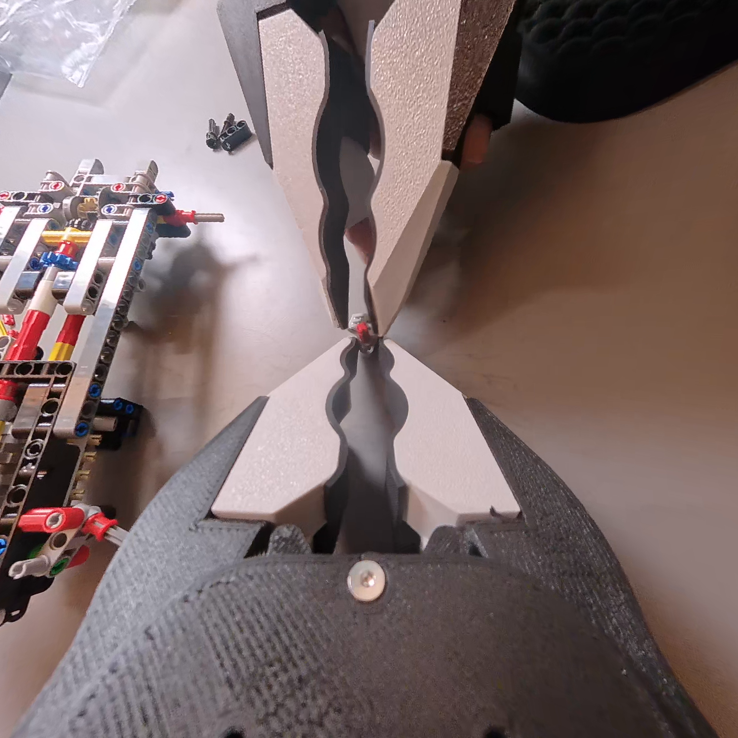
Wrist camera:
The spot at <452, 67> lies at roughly 82 millimeters from the camera.
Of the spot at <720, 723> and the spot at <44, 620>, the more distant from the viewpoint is the spot at <44, 620>.
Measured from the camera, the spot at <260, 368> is 165 millimeters away.
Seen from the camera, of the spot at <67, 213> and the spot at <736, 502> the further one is the spot at <67, 213>.
